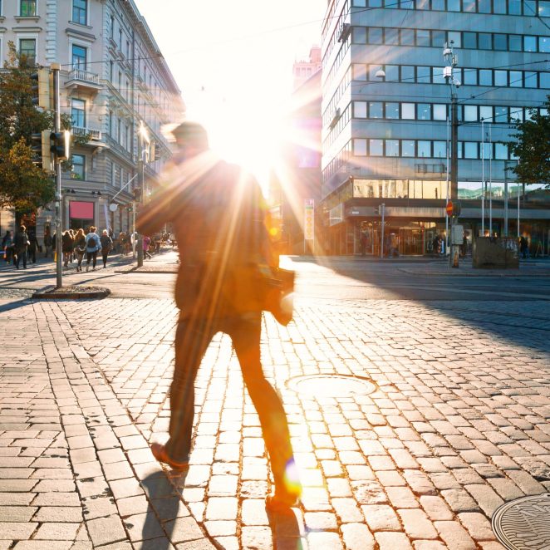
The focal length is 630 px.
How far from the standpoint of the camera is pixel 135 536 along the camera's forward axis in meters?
2.63

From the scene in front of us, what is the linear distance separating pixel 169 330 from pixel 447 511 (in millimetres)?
6039

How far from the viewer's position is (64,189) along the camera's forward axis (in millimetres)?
43562

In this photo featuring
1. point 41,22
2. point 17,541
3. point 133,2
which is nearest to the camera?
point 17,541

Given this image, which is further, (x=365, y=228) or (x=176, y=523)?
(x=365, y=228)

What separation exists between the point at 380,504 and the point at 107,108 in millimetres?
46621

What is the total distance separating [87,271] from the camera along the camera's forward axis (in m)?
23.4

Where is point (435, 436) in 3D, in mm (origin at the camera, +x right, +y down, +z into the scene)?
(1019, 1024, 3984)

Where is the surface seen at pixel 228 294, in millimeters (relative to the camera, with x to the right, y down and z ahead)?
(-226, 96, 3078)

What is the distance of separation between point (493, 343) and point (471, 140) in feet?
135

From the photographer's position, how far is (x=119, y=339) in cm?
766

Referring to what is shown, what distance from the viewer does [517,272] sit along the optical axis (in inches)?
921

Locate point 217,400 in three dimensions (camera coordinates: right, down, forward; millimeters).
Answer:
(-438, 956, 4773)

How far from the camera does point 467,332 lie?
8352mm

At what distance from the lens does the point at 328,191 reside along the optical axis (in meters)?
57.4

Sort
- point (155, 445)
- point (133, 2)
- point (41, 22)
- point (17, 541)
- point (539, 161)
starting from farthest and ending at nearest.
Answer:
point (133, 2)
point (41, 22)
point (539, 161)
point (155, 445)
point (17, 541)

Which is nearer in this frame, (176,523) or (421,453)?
(176,523)

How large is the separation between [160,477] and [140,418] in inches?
41.8

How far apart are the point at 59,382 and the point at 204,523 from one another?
294 centimetres

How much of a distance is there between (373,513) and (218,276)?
1327 mm

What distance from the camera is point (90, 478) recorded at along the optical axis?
10.5 feet

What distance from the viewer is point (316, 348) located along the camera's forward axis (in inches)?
283

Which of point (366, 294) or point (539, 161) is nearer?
point (366, 294)
